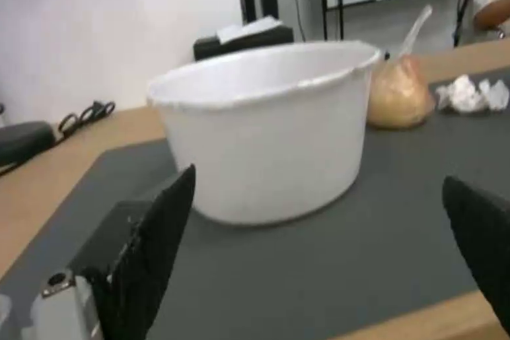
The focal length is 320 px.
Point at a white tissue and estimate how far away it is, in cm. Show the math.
Position in the image: (462, 96)
Edge pixels: (437, 94), (509, 94)
Apparent size = 509 - 437 = 72 px
Actual size ≈ 9.4 cm
Depth = focal length × actual size / apparent size = 320 × 9.4 / 72 = 41.8 cm
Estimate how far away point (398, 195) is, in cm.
28.8
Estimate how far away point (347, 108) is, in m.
0.263
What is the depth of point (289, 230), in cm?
26.7
